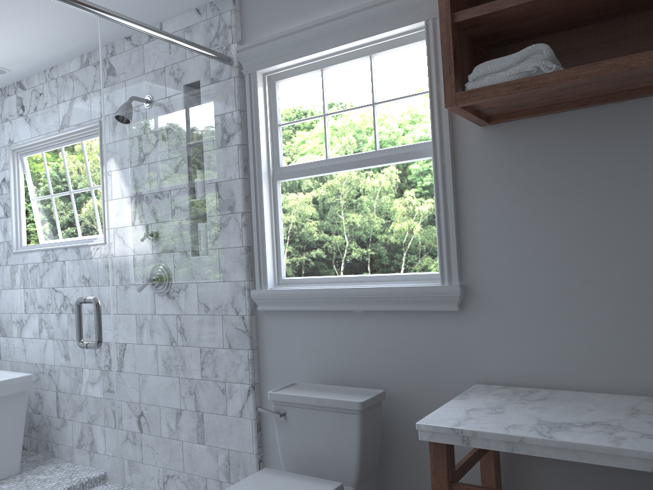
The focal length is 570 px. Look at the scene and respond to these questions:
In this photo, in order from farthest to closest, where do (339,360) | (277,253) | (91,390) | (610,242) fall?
(91,390), (277,253), (339,360), (610,242)

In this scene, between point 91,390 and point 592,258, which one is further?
point 91,390

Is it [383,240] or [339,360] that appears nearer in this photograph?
[339,360]

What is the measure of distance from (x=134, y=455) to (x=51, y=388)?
0.96 metres

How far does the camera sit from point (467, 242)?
212 cm

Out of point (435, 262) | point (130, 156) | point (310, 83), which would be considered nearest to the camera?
point (130, 156)

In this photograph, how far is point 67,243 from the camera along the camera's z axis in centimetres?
535

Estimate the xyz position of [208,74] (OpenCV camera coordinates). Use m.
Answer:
(-1.35, -1.95, 6.49)

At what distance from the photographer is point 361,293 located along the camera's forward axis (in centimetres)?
231

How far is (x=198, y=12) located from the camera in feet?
9.27

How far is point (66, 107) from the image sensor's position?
5945 mm

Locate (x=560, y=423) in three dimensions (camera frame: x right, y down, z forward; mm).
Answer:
(645, 492, 1562)

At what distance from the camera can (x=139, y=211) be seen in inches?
216

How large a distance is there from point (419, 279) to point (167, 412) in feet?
10.6

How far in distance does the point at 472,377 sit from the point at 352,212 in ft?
42.4

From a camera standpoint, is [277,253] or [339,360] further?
[277,253]

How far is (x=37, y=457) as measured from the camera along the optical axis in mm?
4668

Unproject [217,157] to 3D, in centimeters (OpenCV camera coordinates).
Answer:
(-117, -94, 609)

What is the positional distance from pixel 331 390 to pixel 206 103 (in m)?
4.77

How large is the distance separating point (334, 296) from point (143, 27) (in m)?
1.34

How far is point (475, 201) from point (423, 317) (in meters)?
0.49

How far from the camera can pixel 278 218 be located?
2.66 m

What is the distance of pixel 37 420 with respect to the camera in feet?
15.7
